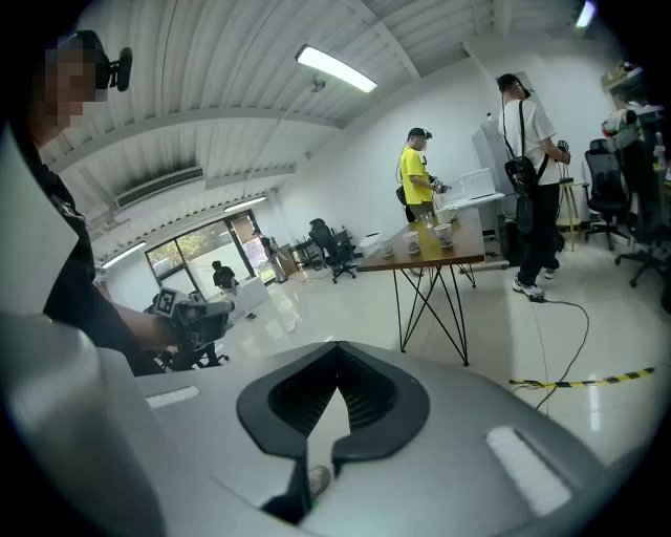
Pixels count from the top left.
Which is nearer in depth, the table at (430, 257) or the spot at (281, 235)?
the table at (430, 257)
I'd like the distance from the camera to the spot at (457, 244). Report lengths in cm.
about 57.7 cm
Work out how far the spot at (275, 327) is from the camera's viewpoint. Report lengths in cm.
about 211.1 cm
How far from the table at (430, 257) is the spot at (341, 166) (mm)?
about 3198 mm
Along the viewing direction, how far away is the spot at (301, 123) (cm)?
about 203.6 cm
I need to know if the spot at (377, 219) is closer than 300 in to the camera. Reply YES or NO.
YES
